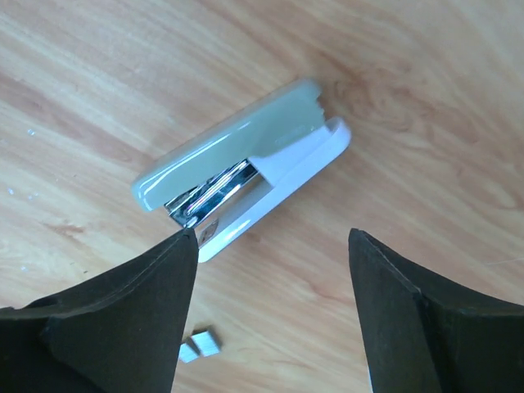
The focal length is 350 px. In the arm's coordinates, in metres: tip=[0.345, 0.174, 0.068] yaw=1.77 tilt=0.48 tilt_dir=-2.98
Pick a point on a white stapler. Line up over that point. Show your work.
White stapler: at (225, 178)
Going straight down, the gripper lands at: (261, 211)
Error right in the picture ≈ -0.017 m
Error up in the picture ≈ 0.016 m
Picture right, in the arm's axes = (cos(yaw), sin(yaw)) = (cos(1.77), sin(1.77)) = (-0.198, 0.980)
Picture up, in the arm's axes = (-sin(yaw), cos(yaw)) = (-0.980, -0.198)
Move = error right * picture right + error up * picture up = -0.017 * (-0.198, 0.980) + 0.016 * (-0.980, -0.198) = (-0.012, -0.020) m
Goal = tip + move = (0.345, 0.174) + (-0.012, -0.020) = (0.333, 0.154) m
Length of the move = sqrt((-0.012)^2 + (-0.020)^2) = 0.023 m
Lined up to begin with (within 0.02 m)? 0.023 >= 0.02, so no
